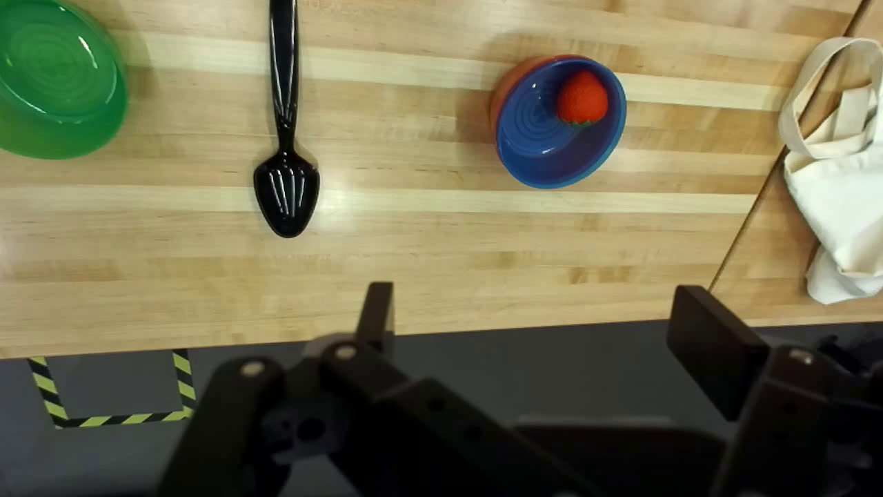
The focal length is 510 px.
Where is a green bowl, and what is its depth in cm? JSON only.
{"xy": [58, 83], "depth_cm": 38.5}
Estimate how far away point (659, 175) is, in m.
0.571
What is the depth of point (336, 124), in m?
0.454
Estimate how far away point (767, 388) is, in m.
0.095
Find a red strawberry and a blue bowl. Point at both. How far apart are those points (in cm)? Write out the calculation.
Red strawberry: pixel (583, 99), depth ≈ 43.4 cm
Blue bowl: pixel (537, 141), depth ≈ 49.2 cm
Difference in the image plane ≈ 3.8 cm
Depth difference = 49.2 − 43.4 = 5.8 cm
Total distance = √(difference in the image plane² + depth difference²) = √(3.8² + 5.8²) = 6.9 cm
